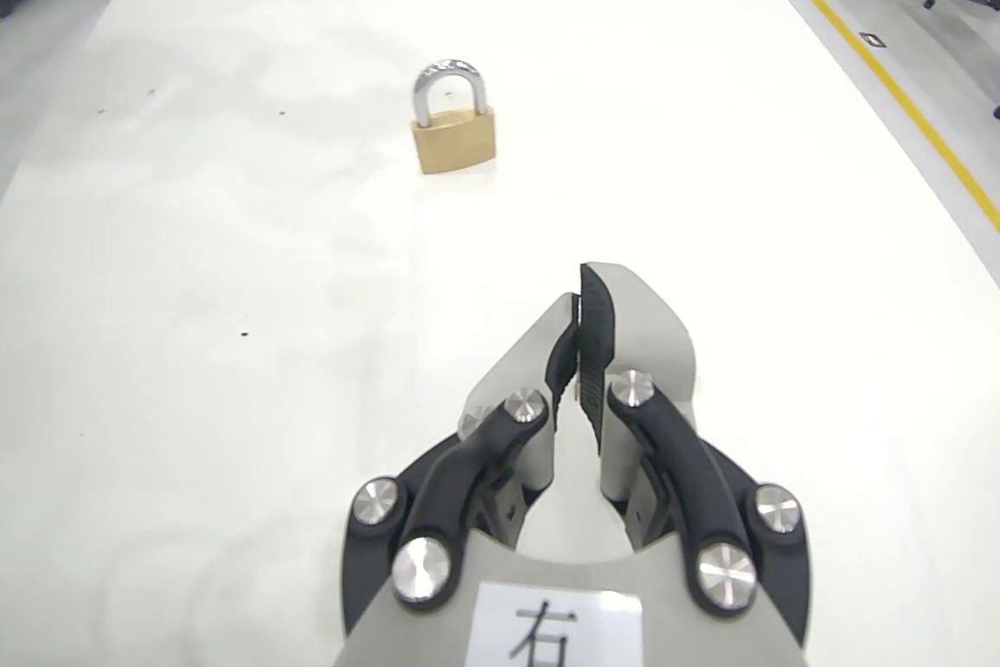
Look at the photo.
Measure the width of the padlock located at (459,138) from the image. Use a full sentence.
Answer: A gripper closing on the padlock located at (459,138) needs an opening of about 4.2 cm.
